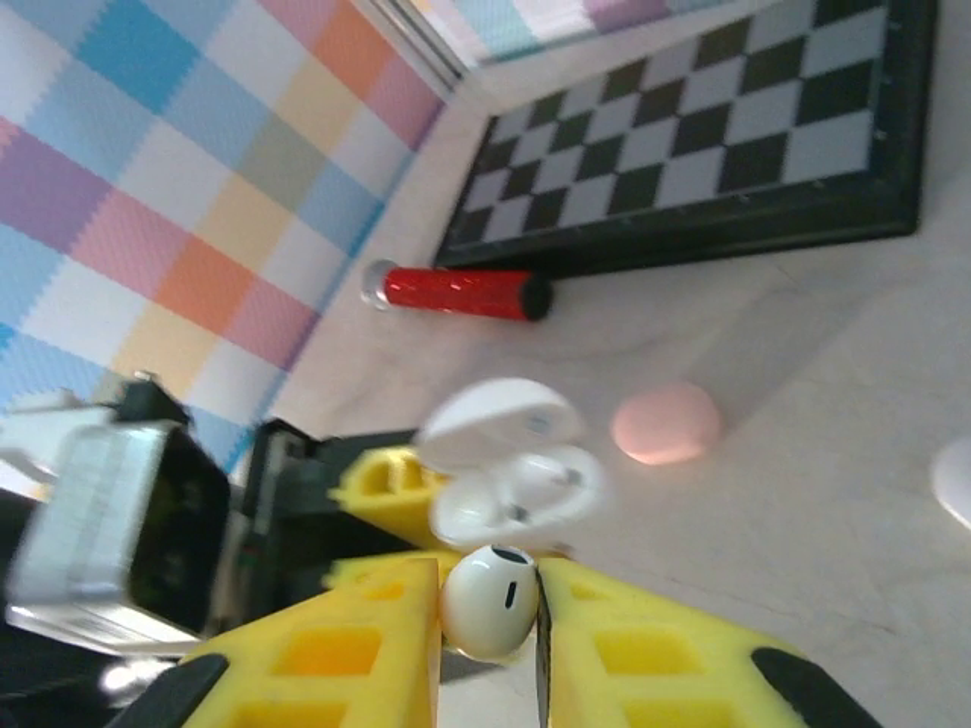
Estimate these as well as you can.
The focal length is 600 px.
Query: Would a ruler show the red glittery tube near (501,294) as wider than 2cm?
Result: Yes
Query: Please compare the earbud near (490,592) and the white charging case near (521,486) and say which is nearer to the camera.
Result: That's the earbud.
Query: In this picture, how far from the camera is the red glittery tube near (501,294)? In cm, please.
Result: Maybe 46.2cm.
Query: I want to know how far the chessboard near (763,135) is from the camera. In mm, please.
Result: Looks like 360mm.
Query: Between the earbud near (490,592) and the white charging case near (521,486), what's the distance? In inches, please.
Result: My estimate is 2.7in.
